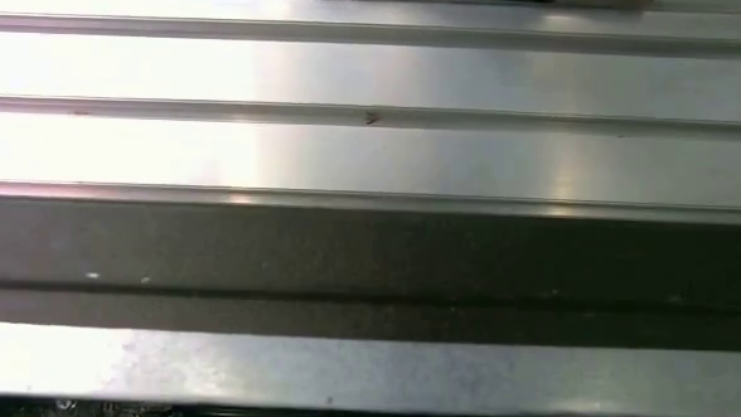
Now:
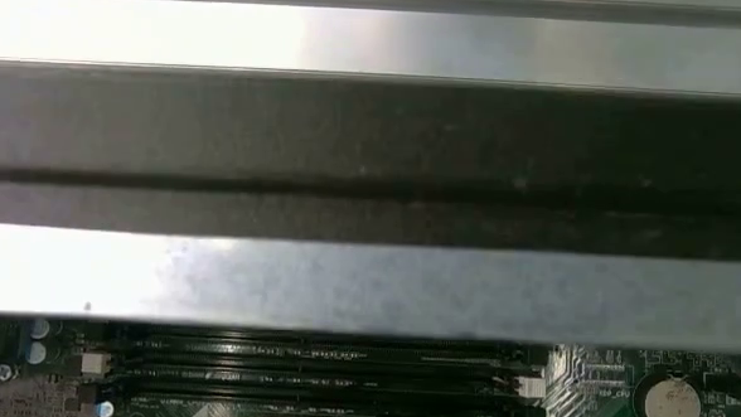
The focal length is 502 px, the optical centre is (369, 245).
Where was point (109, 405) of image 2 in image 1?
out of view
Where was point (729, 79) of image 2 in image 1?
out of view
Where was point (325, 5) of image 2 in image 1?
[359, 42]
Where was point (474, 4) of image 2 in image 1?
[501, 39]
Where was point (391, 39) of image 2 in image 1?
[423, 74]
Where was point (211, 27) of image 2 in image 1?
[250, 64]
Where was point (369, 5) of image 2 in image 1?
[401, 42]
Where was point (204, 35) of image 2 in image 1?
[244, 72]
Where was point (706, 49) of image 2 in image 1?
[722, 80]
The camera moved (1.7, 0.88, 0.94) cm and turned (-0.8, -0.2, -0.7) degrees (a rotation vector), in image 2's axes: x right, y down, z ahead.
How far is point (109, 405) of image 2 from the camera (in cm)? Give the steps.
Match in image 1: out of view, so can't triangulate
Estimated depth: about 17.4 cm
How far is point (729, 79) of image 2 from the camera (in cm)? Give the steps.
Match in image 1: out of view, so can't triangulate
Estimated depth: about 21.9 cm
